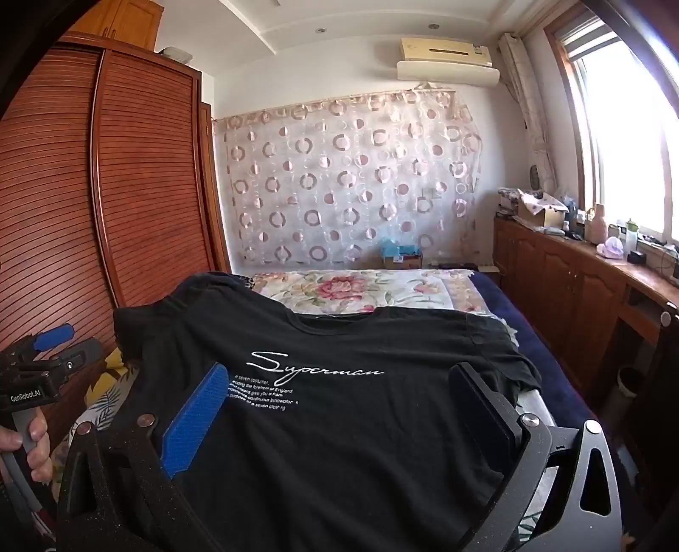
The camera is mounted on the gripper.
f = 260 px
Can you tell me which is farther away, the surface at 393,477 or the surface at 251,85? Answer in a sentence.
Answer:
The farther one is the surface at 251,85.
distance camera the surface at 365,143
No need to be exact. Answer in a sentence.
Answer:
The camera is 1.77 meters from the surface at 365,143.
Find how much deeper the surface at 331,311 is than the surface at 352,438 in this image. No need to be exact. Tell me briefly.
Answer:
0.85 meters farther.
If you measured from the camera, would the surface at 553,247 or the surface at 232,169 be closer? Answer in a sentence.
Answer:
The surface at 553,247 sits closer.
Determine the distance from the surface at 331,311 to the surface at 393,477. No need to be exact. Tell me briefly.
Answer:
Looks like 0.91 meters.
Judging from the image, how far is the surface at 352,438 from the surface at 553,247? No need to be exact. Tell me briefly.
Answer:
approx 1.44 meters
